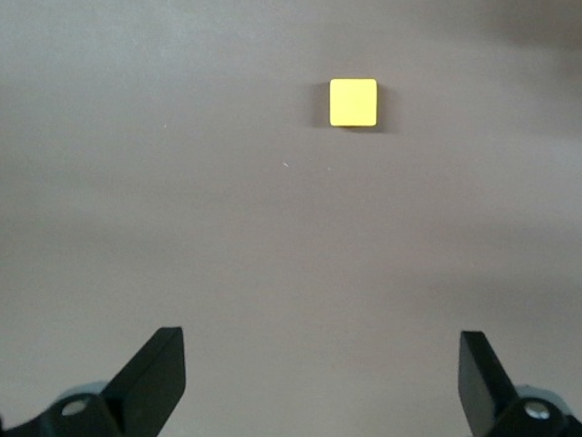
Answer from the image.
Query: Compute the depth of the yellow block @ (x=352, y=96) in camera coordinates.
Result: I'd estimate 510 millimetres.
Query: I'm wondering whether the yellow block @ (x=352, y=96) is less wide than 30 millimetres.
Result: nope
